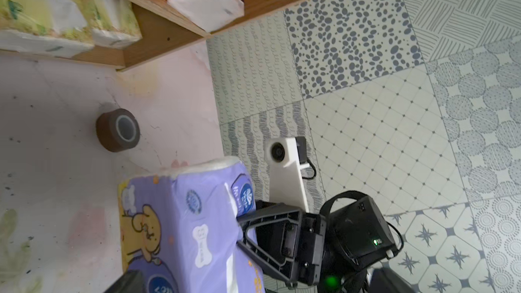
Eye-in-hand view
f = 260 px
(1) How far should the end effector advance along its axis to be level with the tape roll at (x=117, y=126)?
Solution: 0.267 meters
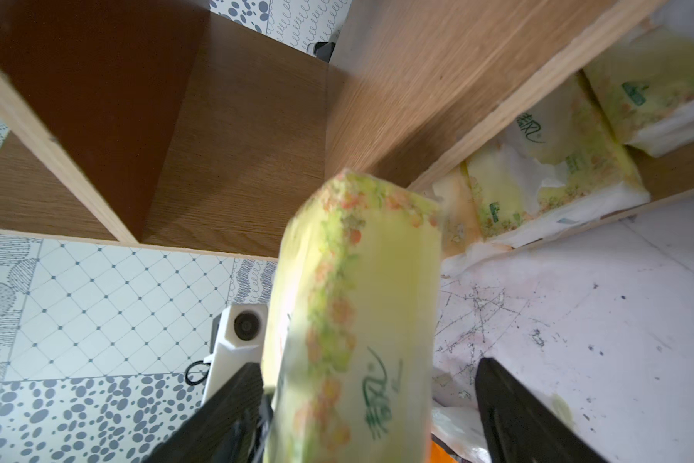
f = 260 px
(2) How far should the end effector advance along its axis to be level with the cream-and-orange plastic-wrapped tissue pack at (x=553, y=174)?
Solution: 0.097 meters
